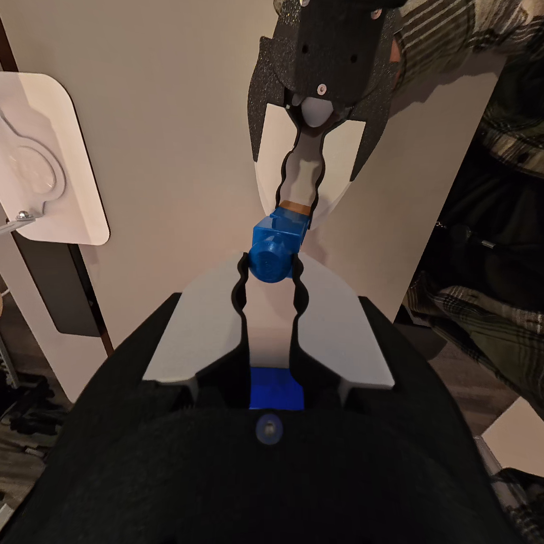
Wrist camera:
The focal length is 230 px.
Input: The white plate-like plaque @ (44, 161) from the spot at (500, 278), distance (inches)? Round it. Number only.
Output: 26
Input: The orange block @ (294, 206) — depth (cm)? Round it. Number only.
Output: 22
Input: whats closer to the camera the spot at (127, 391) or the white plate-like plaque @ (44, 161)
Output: spot at (127, 391)
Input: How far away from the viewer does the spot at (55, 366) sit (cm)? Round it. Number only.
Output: 56
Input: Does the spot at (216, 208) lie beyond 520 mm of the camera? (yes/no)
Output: No
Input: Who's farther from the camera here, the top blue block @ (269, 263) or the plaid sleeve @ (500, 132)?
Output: plaid sleeve
